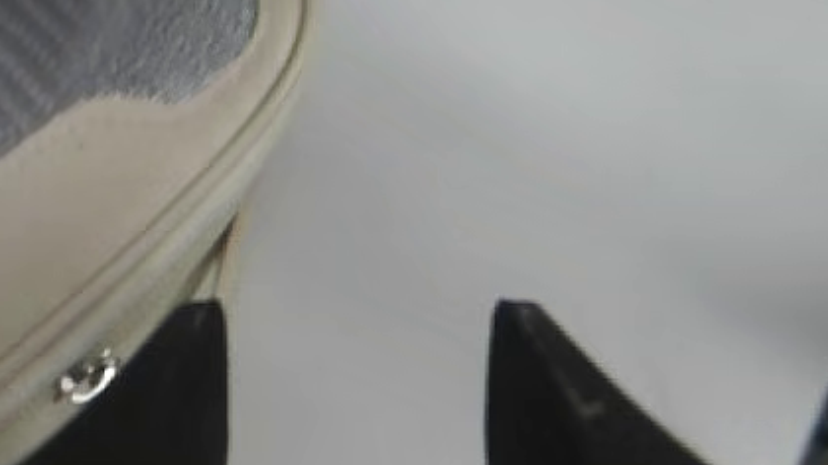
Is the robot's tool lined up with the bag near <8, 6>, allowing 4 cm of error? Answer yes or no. No
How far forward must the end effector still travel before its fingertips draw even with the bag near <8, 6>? 4 in
